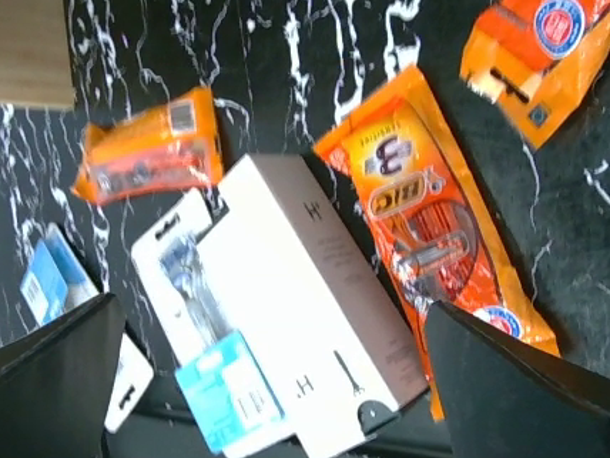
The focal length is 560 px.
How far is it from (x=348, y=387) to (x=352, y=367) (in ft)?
0.04

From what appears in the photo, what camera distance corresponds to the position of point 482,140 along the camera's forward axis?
306 mm

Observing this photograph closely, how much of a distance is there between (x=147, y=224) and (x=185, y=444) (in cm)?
19.3

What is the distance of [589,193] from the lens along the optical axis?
0.28 metres

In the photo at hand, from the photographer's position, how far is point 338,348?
304 millimetres

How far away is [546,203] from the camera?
29.1 cm

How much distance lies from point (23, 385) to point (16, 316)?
2.061 ft

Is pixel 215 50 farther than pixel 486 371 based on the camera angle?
Yes

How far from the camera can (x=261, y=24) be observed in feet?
1.26

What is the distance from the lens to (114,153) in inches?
17.65

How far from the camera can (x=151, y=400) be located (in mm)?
507

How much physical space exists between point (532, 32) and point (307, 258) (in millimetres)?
156

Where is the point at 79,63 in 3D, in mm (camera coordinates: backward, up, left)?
(-514, 156, 213)

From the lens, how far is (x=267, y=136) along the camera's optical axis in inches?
15.39

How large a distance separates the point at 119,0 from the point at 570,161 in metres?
0.38

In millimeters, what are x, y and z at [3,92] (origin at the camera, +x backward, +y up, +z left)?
(-468, 119, 261)

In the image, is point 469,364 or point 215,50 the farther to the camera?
point 215,50

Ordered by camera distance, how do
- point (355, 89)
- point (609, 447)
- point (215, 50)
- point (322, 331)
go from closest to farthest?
point (609, 447) → point (322, 331) → point (355, 89) → point (215, 50)

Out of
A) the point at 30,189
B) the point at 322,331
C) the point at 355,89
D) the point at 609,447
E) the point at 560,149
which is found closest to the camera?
the point at 609,447

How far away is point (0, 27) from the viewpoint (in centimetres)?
46.8

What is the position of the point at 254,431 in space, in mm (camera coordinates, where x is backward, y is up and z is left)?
(-402, -147, 37)

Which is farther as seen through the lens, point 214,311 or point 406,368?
point 214,311

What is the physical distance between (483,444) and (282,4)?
1.085ft
